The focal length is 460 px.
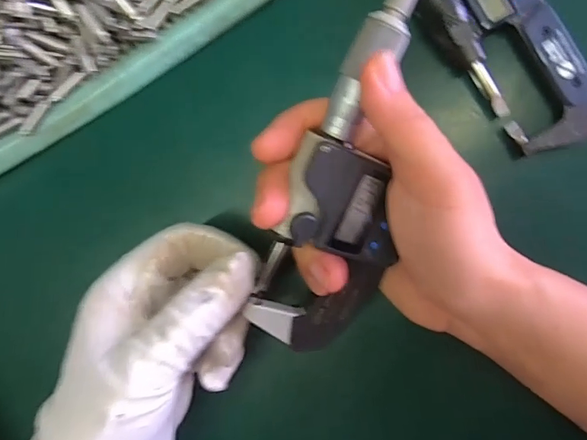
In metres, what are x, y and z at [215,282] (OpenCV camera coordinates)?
(-0.029, 0.023, 0.191)

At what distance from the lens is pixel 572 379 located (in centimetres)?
18.6

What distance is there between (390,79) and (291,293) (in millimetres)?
109

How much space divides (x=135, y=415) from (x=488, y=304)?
0.135m

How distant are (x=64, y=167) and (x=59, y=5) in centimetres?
13.6

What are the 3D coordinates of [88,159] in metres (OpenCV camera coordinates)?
(-0.146, -0.047, 0.353)

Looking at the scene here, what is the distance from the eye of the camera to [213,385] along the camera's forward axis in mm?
223

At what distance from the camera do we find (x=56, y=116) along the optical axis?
259 millimetres

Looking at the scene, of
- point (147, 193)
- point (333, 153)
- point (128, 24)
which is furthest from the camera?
point (147, 193)

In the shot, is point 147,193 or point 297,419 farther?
point 147,193

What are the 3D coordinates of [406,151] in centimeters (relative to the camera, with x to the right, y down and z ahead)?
(4.2, -2.6, 16.5)

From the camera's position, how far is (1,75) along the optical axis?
245mm

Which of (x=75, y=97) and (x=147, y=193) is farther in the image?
(x=147, y=193)

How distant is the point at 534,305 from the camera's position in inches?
6.97

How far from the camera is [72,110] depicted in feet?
0.853

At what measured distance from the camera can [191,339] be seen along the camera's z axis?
0.186m

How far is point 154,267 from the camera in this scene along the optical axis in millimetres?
209

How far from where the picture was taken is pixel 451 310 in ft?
0.604

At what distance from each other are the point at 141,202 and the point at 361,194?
0.247 m

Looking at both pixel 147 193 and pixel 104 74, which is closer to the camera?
pixel 104 74

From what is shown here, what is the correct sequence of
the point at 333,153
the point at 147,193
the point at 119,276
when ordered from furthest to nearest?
the point at 147,193, the point at 119,276, the point at 333,153

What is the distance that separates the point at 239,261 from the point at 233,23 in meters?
0.134

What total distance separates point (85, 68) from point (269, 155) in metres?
0.134
